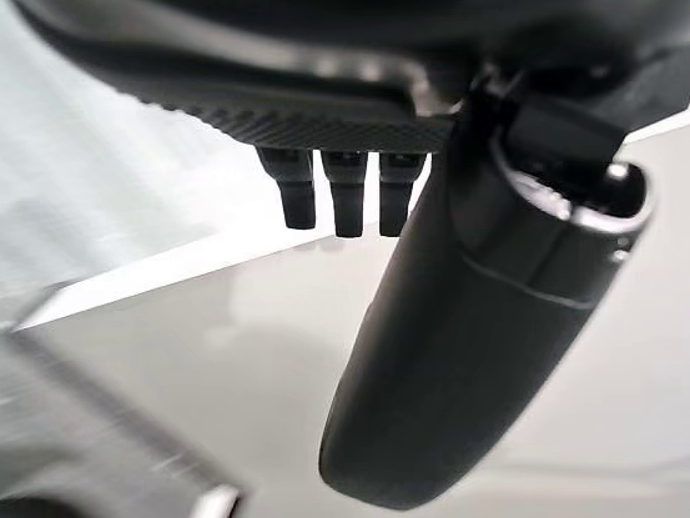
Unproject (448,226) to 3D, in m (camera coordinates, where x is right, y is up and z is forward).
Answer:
(0.018, 0.006, 0.065)

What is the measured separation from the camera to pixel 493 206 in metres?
0.058

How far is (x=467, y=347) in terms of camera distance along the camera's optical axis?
7.1 centimetres

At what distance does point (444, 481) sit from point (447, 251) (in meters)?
0.068

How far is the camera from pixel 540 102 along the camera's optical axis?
52mm

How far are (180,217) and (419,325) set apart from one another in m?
0.664

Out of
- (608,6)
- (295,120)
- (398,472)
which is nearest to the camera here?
(608,6)

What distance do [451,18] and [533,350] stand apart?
0.185ft

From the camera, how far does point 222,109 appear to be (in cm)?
6.5

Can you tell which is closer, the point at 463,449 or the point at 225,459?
the point at 463,449

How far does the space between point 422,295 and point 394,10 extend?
4.6 cm

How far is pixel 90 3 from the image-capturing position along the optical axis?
0.171 ft

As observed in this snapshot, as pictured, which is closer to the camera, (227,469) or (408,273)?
(408,273)

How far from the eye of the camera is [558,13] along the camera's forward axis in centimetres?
4.6

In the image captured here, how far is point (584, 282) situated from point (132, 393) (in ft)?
2.983

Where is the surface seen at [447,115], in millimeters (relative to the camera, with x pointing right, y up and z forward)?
(17, 24, 62)

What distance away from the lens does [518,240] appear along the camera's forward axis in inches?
2.30

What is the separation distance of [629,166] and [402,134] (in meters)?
0.039

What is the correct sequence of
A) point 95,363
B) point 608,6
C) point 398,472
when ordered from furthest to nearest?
1. point 95,363
2. point 398,472
3. point 608,6

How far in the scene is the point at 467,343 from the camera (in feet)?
0.233

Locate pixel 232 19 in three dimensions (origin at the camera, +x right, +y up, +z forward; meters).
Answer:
(-0.014, 0.030, 0.051)

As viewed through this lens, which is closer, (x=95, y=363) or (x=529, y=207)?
(x=529, y=207)

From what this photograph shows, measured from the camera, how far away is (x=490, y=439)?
0.085 meters
